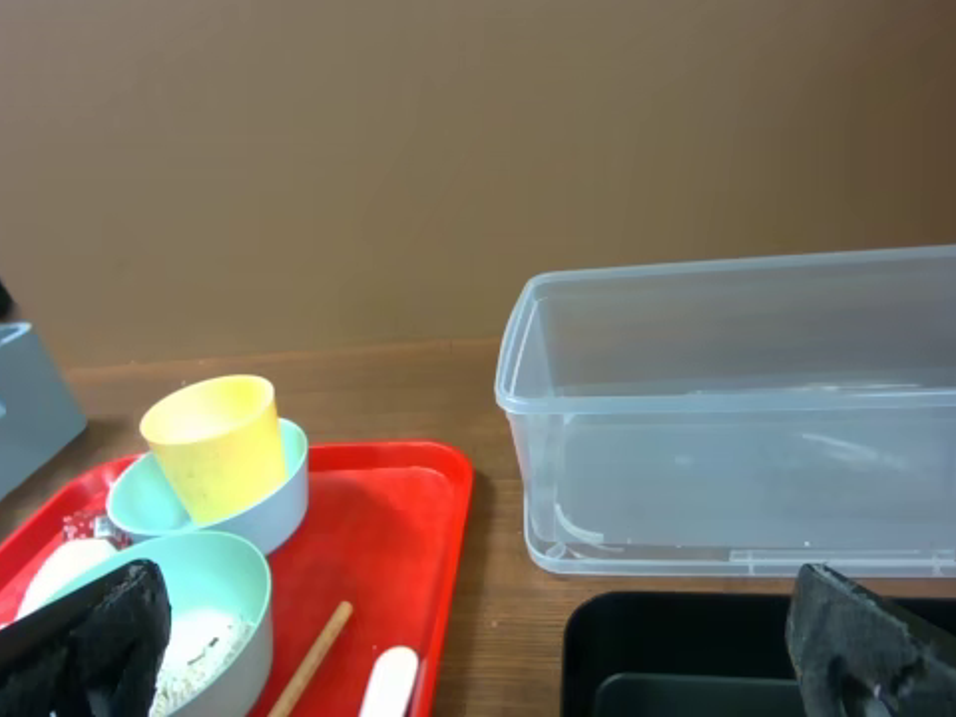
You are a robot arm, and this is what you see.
<question>Would the black tray seen at (672, 654) mostly fit inside a crop of the image's left half?</question>
<answer>no</answer>
<question>If the robot must leave behind whichever item appears nearer the top of the photo, which of the cup seen at (230, 449) or the stick seen at (335, 624) does it take?</question>
<answer>the stick</answer>
